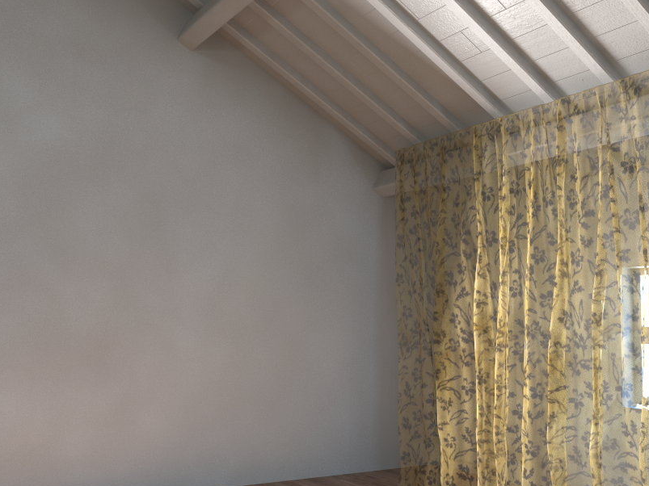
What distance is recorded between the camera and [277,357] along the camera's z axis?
5.49 metres

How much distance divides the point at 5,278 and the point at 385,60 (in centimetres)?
284

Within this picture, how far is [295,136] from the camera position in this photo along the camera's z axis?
577cm

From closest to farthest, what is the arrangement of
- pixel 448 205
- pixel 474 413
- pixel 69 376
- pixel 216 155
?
pixel 69 376, pixel 216 155, pixel 474 413, pixel 448 205

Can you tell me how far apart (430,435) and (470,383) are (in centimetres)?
158

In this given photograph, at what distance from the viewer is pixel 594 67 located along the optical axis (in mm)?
4093

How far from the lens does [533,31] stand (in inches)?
163

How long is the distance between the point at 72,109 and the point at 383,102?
220cm

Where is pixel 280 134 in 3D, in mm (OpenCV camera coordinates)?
(-351, -857, 5691)

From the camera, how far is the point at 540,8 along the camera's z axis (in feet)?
12.7

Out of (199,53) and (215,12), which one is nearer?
(215,12)

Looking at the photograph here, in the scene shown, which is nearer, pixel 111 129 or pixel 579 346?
pixel 111 129

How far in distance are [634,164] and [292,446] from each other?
25.6 feet

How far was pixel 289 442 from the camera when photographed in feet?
18.0

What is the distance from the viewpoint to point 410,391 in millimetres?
15905

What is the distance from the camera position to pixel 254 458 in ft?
17.4

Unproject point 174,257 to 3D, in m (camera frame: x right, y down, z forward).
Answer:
(-1.07, 0.11, 5.12)

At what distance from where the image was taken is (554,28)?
396cm

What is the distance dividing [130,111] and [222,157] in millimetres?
740

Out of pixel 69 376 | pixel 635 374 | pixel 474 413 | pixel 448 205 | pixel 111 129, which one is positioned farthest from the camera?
pixel 448 205

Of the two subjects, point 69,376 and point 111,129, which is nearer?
point 69,376

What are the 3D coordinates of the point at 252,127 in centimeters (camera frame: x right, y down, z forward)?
(-55, -89, 556)

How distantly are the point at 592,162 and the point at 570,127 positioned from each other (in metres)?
0.76
